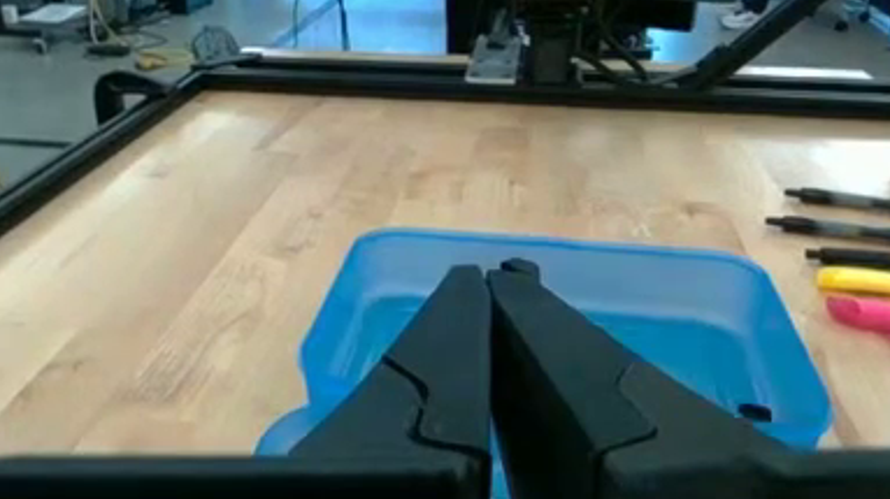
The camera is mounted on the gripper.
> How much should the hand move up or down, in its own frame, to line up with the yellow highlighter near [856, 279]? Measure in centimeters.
Down 16.0 centimeters.
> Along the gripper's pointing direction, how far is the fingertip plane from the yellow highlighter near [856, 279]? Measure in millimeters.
Approximately 289 millimeters.
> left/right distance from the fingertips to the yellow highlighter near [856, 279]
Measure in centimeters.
Right 25.1 centimeters.
